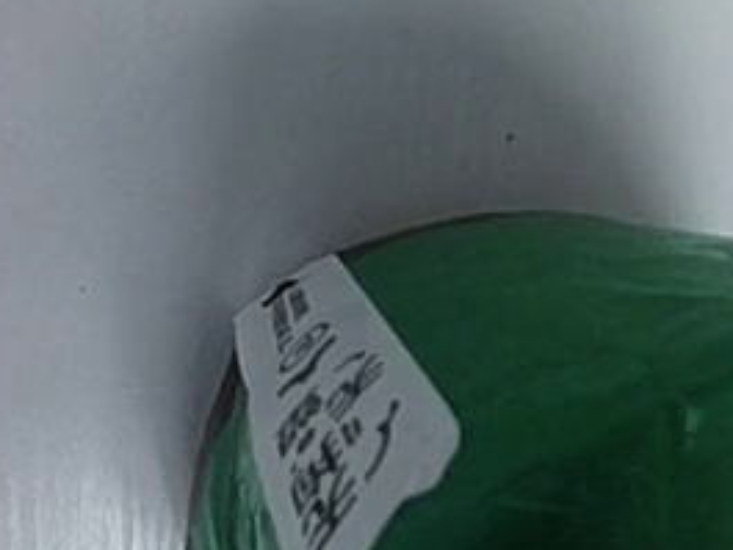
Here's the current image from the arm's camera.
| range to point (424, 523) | 76 millimeters |
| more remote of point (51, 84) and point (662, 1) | Point (662, 1) |
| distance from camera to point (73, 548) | 161 millimeters |
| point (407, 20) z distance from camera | 163 millimeters |
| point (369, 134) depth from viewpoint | 165 millimeters |
